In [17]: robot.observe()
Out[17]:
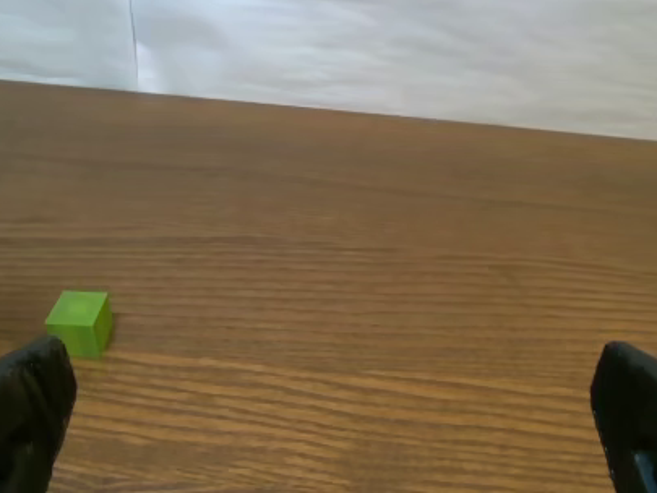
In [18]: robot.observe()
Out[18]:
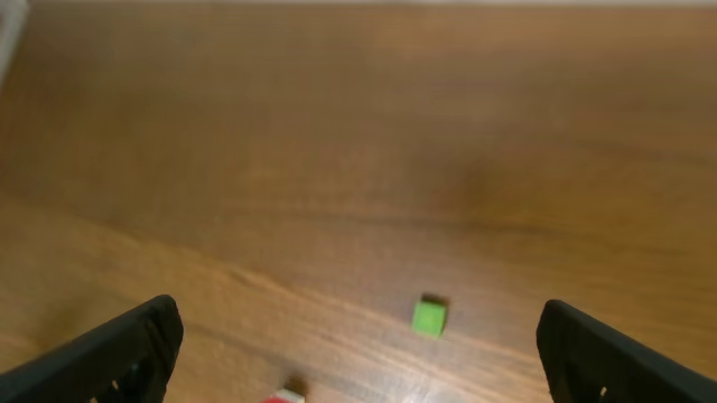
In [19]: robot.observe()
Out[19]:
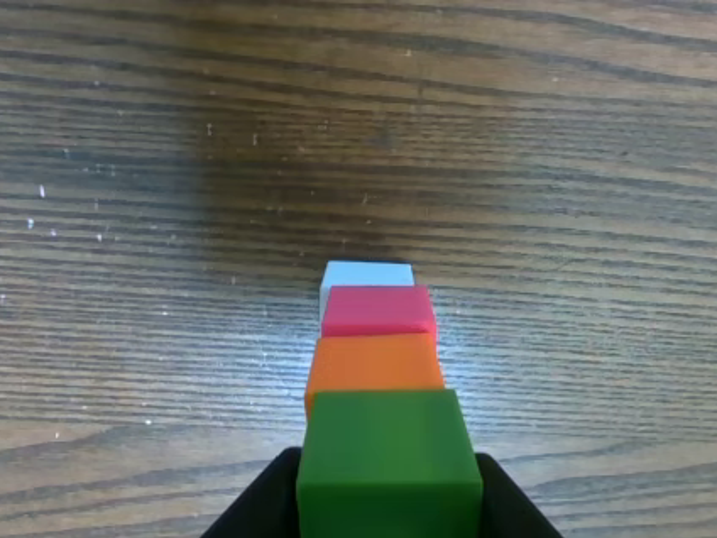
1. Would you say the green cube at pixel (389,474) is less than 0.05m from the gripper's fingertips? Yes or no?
Yes.
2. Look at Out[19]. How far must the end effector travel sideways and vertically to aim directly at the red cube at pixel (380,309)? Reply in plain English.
About 0.001m left and 0.016m up.
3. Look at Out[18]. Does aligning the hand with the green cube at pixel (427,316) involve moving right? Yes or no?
Yes.
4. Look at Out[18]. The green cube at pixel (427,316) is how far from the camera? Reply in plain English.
I'd say 0.333m.
